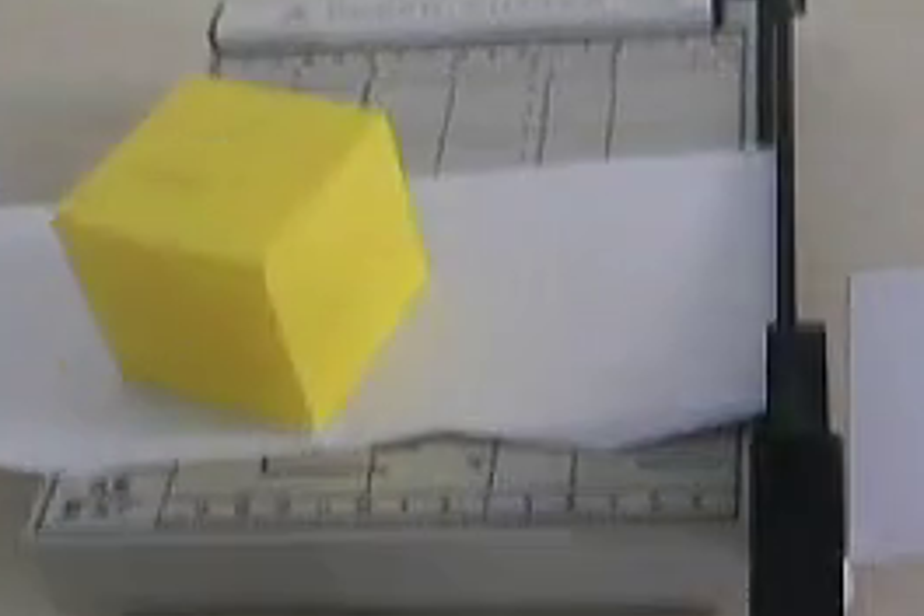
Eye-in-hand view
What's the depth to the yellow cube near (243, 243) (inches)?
15.8 in
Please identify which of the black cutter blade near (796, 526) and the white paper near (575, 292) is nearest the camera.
The black cutter blade
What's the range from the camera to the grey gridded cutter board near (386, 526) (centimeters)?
41.1 cm
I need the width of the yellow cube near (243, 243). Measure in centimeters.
9.7 cm
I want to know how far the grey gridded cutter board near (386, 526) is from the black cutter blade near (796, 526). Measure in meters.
0.106 m
